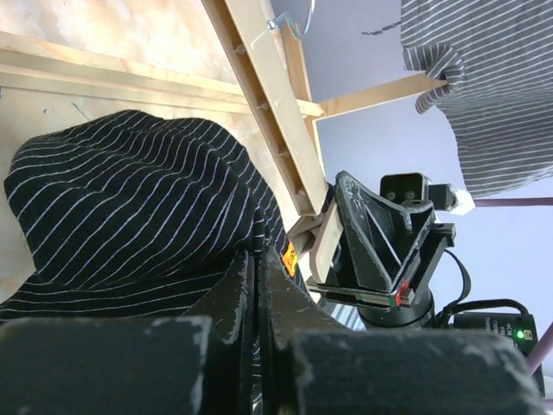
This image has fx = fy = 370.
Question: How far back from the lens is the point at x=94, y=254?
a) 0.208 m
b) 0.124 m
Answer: b) 0.124 m

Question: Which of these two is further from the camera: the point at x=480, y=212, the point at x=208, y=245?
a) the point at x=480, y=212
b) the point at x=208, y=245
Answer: a) the point at x=480, y=212

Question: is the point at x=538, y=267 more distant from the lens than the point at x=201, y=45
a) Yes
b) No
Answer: a) Yes

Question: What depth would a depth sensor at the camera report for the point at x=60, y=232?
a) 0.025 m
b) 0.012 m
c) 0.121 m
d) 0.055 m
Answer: c) 0.121 m

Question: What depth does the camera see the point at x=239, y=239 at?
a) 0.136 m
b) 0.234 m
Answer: a) 0.136 m

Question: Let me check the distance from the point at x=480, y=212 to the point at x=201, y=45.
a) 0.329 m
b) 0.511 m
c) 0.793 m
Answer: b) 0.511 m

